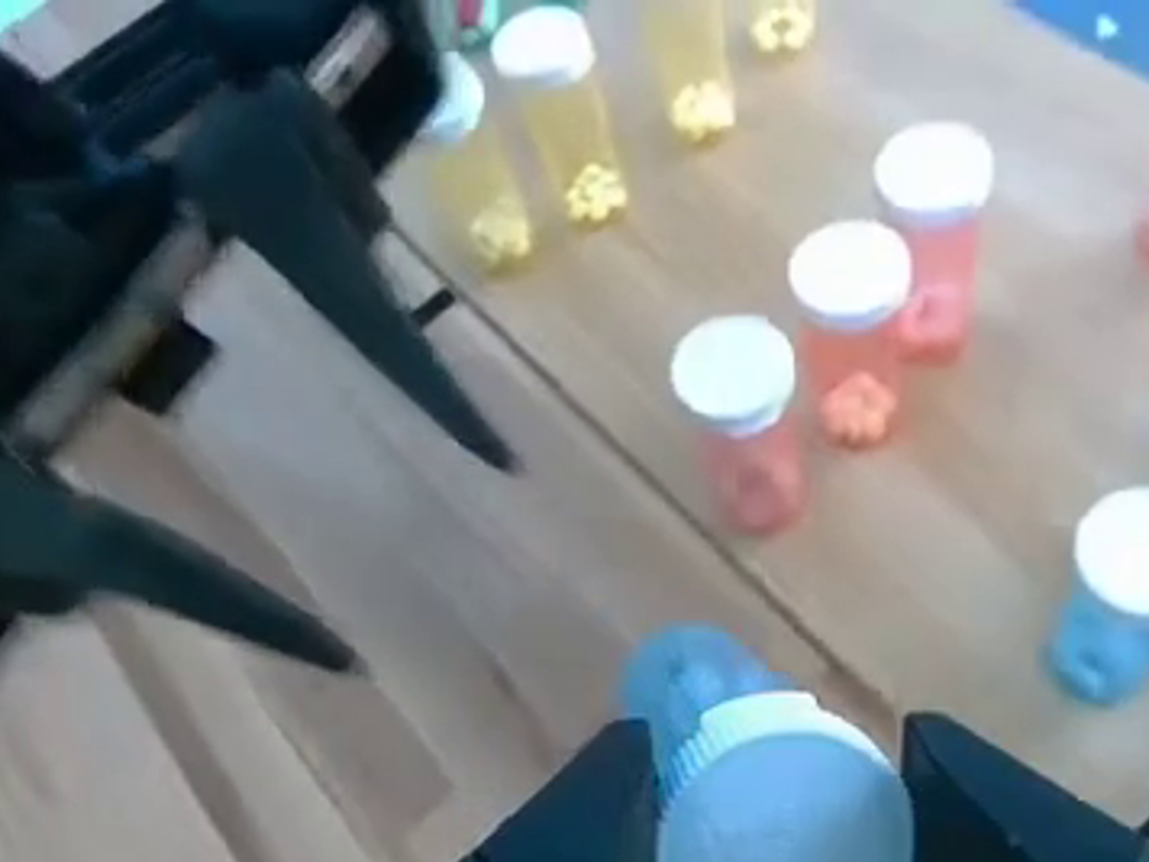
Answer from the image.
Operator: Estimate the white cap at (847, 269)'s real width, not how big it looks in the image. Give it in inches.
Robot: 1.0 in
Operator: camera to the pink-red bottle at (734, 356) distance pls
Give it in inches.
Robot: 8.9 in
